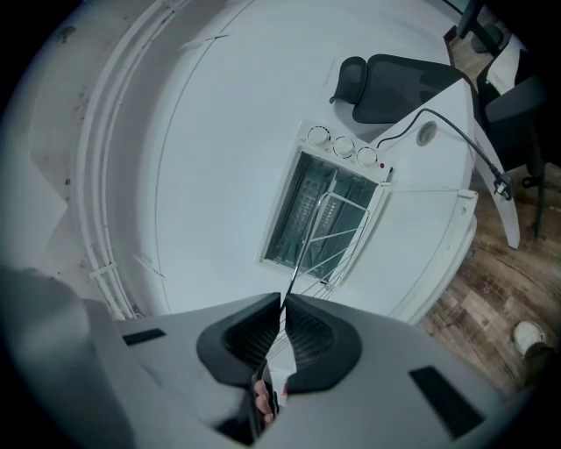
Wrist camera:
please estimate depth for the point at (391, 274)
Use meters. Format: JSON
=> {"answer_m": 0.193}
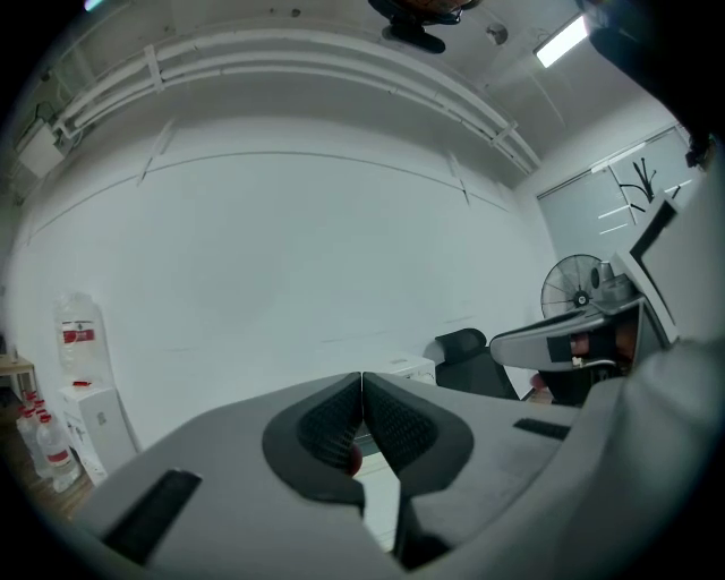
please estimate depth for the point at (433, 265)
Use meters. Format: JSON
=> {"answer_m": 1.016}
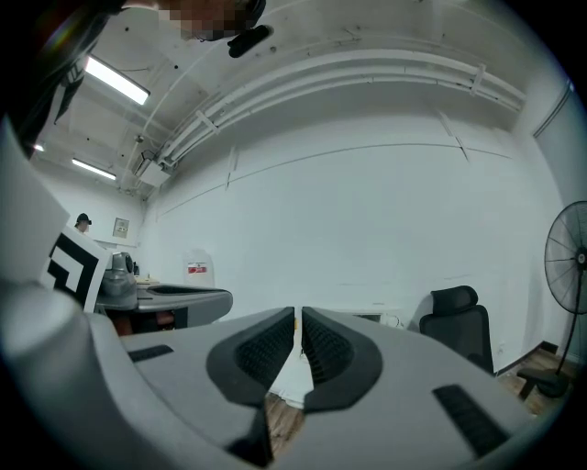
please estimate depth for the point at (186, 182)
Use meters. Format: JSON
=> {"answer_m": 1.998}
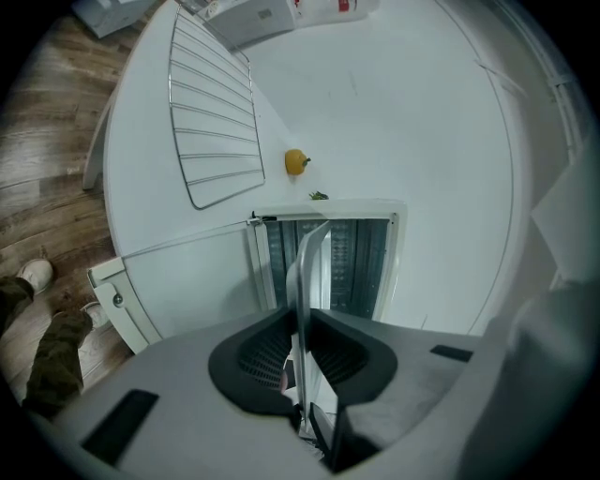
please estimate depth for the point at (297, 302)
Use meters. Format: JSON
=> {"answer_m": 0.095}
